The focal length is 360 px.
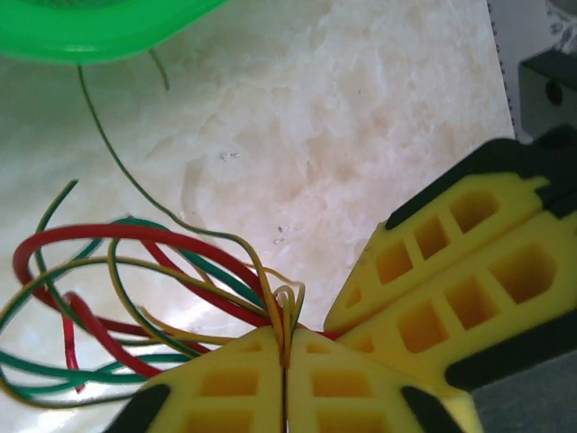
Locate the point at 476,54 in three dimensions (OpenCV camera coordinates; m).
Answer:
(0.247, -0.210, 0.447)

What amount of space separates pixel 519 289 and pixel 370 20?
33.4 cm

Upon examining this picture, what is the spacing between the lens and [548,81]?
0.092 metres

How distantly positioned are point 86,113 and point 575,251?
0.227m

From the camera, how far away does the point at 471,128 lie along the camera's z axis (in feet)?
1.466

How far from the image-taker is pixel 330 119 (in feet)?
1.018

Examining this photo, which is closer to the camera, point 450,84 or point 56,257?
point 56,257

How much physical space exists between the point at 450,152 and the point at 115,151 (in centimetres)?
36.7

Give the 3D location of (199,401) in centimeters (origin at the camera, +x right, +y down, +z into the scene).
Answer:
(-1.4, 3.1, 6.0)

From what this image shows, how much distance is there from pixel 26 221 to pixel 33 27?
116 millimetres

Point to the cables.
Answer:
(135, 262)

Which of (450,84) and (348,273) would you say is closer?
(348,273)

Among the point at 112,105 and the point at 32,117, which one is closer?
the point at 32,117

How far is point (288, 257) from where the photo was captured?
290 mm

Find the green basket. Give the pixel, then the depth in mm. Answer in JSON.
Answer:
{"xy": [99, 27], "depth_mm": 120}

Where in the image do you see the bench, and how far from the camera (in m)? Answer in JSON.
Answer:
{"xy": [361, 117], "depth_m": 0.332}

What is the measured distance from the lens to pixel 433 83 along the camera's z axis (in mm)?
396

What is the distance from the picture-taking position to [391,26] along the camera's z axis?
1.156ft

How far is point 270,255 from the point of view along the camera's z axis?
27.9cm

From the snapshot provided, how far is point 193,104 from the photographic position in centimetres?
23.9
